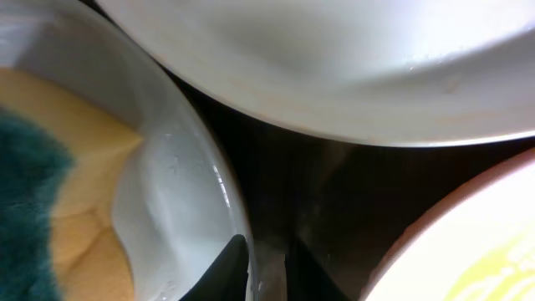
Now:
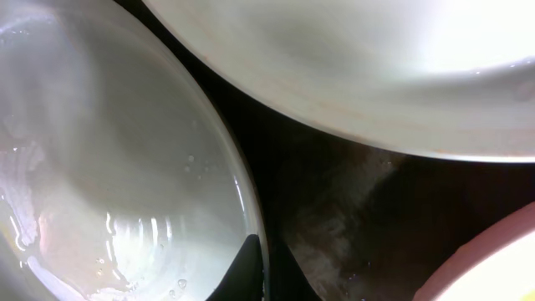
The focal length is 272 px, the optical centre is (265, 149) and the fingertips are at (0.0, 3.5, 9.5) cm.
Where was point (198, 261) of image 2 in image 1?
[186, 258]
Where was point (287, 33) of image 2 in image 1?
[251, 34]
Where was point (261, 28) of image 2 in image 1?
[224, 28]
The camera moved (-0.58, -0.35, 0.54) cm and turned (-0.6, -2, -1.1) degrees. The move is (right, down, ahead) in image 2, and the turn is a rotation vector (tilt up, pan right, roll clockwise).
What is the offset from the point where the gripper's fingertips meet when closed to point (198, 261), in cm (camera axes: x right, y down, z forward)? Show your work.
In image 1: (186, 258)
Lens distortion: small
With the camera's turn undone = (186, 258) rotated by (0.6, 2, 1.1) degrees = (194, 252)
Disparity in y = 252 - 261 = -9 px, too small to triangulate
Depth by eye: about 11.0 cm
Right of the camera = (x - centre x) * depth / focal length = (198 - 265) * 11.0 / 272 = -2.7 cm
Down from the camera = (y - centre y) * depth / focal length = (261 - 149) * 11.0 / 272 = 4.5 cm
From the fingertips = (right, down, depth) - fingertips = (-2.7, 4.5, 11.0) - (0.0, 3.5, 9.5) = (-2.7, 1.0, 1.5) cm
Between the fingers? maybe
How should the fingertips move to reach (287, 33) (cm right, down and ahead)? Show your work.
In image 1: (251, 34)
Lens distortion: small
With the camera's turn undone = (251, 34) rotated by (0.6, 2, 1.1) degrees = (263, 31)
Disparity in x = 263 - 287 = -24 px
Pixels from centre = 263 - 265 = -2 px
Depth = (focal length * move right - pixels from centre * move ahead) / disparity = (272 * (-0.58) - (-2) * 0.54) / (-24) = (-157.76 - (-1.08)) / (-24) = -156.68 / (-24) = 6.5 cm
Right of the camera = (x - centre x) * depth / focal length = (287 - 265) * 6.5 / 272 = 0.5 cm
Down from the camera = (y - centre y) * depth / focal length = (33 - 149) * 6.5 / 272 = -2.8 cm
From the fingertips = (right, down, depth) - fingertips = (0.5, -2.8, 6.5) - (0.0, 3.5, 9.5) = (0.5, -6.3, -3.0) cm
Between the fingers? no
